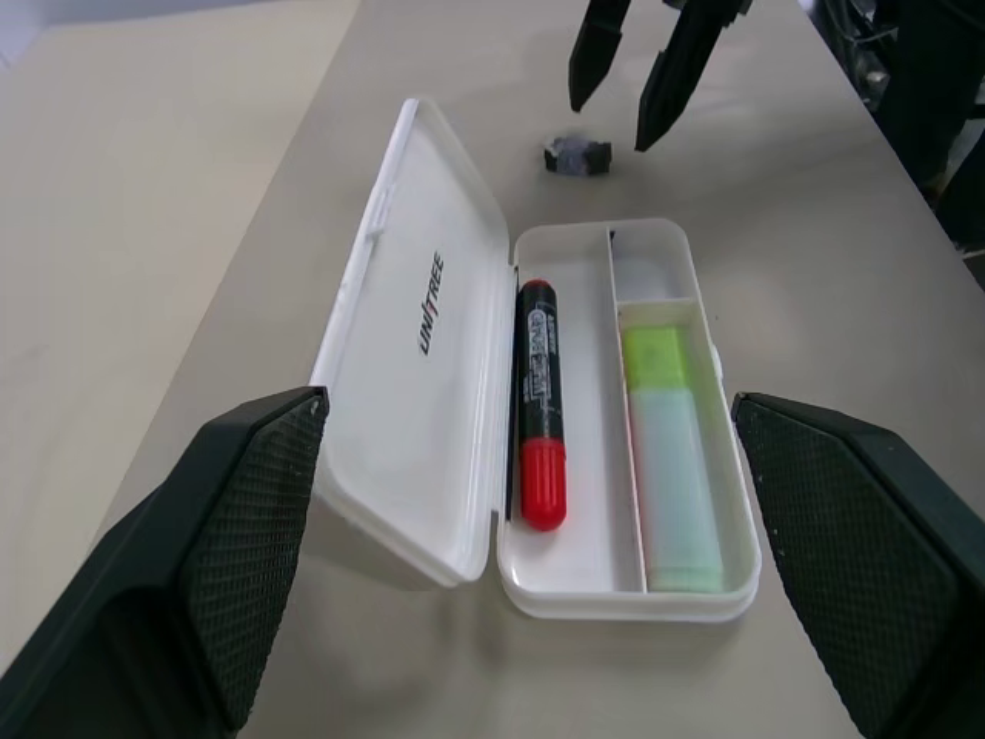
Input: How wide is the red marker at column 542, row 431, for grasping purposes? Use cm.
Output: 1.6 cm
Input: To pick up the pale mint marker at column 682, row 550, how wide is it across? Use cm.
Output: 2.7 cm
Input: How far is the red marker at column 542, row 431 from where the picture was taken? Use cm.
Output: 22.6 cm
